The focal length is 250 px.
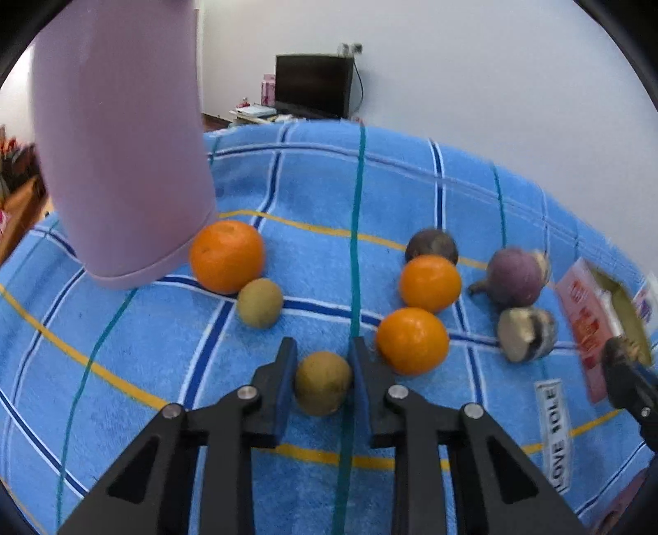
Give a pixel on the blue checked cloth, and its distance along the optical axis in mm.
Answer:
(370, 185), 212 mm

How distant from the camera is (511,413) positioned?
0.362 feet

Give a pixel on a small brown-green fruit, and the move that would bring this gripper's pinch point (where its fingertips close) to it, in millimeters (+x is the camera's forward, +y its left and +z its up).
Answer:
[323, 383], offset (-33, -1, -7)

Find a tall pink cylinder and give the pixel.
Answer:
(119,144)

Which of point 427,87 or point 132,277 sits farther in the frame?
point 427,87

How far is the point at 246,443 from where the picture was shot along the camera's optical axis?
62mm

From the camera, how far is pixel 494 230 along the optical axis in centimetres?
21.1

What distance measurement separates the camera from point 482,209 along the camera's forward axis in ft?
0.70

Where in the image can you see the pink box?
[584,325]

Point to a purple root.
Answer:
(516, 277)

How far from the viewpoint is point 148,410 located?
9.4cm

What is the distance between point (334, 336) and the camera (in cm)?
13.8

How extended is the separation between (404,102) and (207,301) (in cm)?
154.0

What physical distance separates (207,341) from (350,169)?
0.606 feet

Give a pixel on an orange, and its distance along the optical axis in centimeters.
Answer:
(412,340), 11.4 centimeters

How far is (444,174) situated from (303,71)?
1773mm

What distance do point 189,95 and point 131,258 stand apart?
117 mm

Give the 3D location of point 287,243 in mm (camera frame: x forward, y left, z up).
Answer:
(184, 25, 29)

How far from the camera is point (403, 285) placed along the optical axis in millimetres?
150

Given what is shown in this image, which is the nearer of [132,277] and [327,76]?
[132,277]

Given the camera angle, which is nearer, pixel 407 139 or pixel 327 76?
pixel 407 139

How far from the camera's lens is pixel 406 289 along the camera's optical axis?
0.15 metres

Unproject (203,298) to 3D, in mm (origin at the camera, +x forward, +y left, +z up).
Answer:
(147, 75, -11)
